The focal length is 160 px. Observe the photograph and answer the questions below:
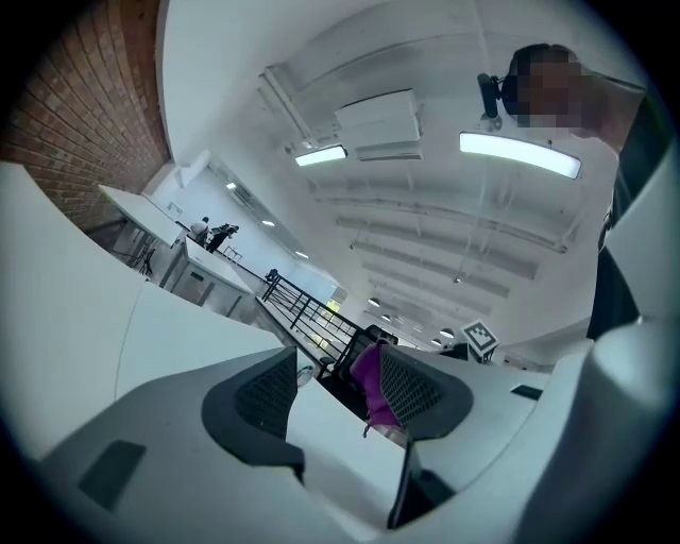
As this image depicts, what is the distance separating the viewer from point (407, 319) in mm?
5931

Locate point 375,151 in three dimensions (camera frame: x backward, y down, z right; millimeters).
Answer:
(-1652, -1440, 449)

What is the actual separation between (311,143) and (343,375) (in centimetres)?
296.8

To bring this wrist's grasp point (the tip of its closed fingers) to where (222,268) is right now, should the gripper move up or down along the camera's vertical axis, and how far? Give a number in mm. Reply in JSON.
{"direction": "up", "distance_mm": 77}

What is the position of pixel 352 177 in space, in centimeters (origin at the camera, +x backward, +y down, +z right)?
(-304.7, -192.1, 28.9)

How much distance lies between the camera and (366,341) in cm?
157.0

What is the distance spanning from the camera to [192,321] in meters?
0.370

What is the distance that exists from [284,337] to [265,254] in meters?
3.466

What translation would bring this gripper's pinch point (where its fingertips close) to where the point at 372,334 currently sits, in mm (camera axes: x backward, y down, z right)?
(-1416, 578, 333)

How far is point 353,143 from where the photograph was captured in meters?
1.652

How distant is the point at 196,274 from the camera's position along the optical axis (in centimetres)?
90.9

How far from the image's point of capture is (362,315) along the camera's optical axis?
5.971m

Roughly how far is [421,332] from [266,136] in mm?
7743

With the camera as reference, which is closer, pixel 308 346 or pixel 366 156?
pixel 366 156

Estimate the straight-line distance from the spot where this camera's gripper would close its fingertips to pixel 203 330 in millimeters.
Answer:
499

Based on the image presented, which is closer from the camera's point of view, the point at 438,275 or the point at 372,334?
the point at 372,334

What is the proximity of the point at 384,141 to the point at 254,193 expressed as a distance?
2.907m

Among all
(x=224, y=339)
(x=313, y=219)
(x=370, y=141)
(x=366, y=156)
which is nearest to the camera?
(x=224, y=339)

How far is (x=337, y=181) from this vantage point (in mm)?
3389

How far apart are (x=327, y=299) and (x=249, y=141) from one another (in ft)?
16.000

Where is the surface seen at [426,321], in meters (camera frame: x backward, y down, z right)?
(-5.782, 2.007, 3.508)

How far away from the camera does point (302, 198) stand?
4042 mm

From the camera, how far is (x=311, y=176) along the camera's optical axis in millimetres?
3638

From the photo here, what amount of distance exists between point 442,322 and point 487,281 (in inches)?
110.24

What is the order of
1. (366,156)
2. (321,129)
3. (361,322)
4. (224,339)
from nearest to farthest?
1. (224,339)
2. (366,156)
3. (321,129)
4. (361,322)

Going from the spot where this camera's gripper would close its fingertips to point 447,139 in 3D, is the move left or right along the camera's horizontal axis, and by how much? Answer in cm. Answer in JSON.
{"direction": "right", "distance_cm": 134.4}

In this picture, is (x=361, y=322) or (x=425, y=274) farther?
(x=361, y=322)
